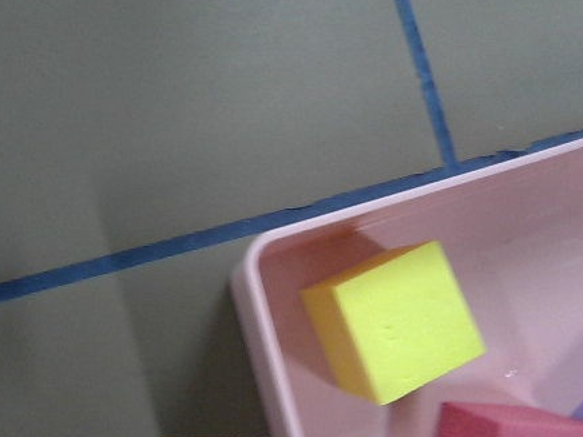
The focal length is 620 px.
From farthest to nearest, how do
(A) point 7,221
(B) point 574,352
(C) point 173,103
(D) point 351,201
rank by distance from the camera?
(B) point 574,352, (D) point 351,201, (C) point 173,103, (A) point 7,221

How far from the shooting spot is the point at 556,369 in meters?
0.40

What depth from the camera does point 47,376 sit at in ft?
1.05

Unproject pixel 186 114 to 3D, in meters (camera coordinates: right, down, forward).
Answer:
(-0.061, -0.060, 0.359)

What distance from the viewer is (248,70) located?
1.222 ft

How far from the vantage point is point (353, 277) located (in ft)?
1.02

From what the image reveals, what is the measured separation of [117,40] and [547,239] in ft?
0.96

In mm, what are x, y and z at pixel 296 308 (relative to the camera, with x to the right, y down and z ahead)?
(3, 52, 361)

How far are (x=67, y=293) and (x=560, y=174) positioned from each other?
0.32m

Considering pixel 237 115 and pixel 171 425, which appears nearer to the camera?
pixel 171 425

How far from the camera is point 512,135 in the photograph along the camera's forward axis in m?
0.42

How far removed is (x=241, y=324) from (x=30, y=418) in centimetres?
12.4

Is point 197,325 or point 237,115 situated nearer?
point 197,325

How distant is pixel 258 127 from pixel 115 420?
0.607 ft

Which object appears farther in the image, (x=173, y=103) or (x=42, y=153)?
(x=173, y=103)

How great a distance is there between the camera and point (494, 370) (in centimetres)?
39.1

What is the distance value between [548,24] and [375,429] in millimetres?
288

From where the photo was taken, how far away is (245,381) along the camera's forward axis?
348 mm

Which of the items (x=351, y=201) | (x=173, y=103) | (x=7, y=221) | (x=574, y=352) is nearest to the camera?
(x=7, y=221)

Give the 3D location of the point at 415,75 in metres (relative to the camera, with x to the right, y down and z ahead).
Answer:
(0.077, -0.090, 0.402)

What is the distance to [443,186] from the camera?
0.947 ft

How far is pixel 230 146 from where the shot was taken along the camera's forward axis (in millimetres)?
364

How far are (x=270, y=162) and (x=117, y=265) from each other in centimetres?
10.8
